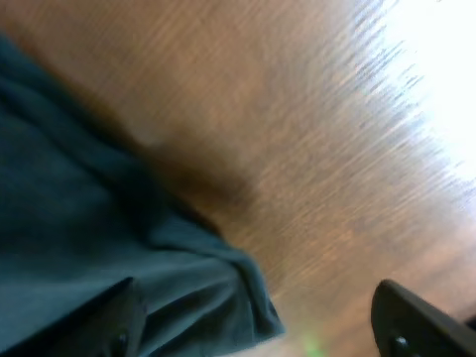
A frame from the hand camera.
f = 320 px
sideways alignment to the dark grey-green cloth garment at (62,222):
Left 6.7 centimeters
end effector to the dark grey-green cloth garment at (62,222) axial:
2.2 centimeters
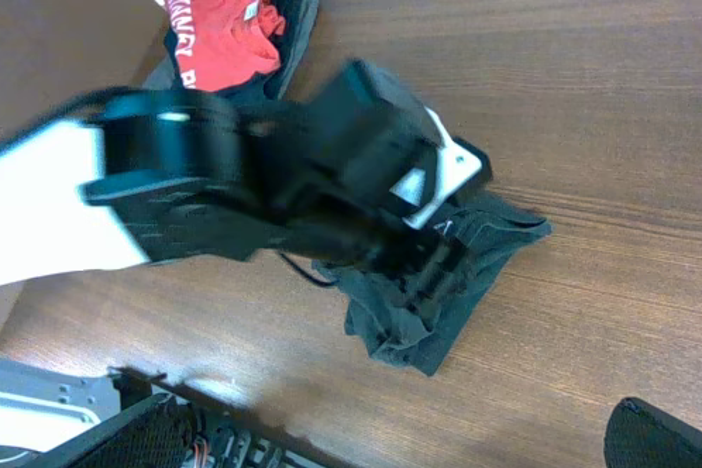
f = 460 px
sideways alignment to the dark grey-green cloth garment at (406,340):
Right 1.0 centimeters
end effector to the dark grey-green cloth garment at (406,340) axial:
32.6 centimeters
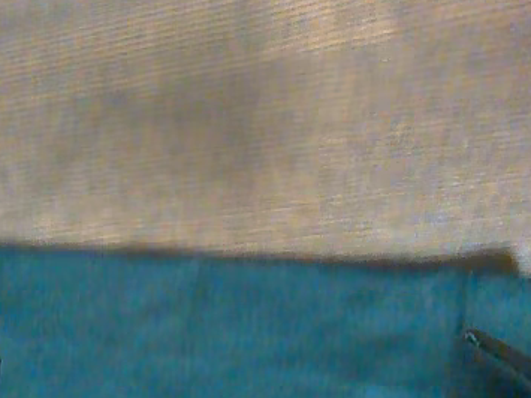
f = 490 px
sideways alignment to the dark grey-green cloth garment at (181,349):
Left 1.5 centimeters
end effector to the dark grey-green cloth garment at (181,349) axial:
7.2 centimeters
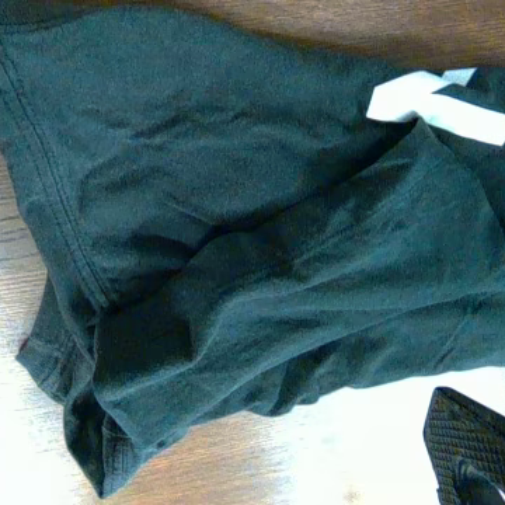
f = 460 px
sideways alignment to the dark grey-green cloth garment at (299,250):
Right 4.2 centimeters
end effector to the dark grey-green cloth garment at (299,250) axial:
11.9 centimeters
